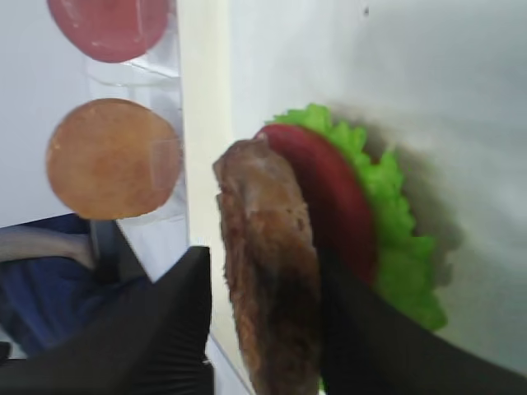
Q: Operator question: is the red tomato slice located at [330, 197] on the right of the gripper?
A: Yes.
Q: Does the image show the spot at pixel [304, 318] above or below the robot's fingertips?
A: Below.
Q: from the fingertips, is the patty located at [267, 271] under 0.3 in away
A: No.
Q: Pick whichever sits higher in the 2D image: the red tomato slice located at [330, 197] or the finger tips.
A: The red tomato slice located at [330, 197].
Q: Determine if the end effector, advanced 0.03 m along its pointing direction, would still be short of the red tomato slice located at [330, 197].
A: No.
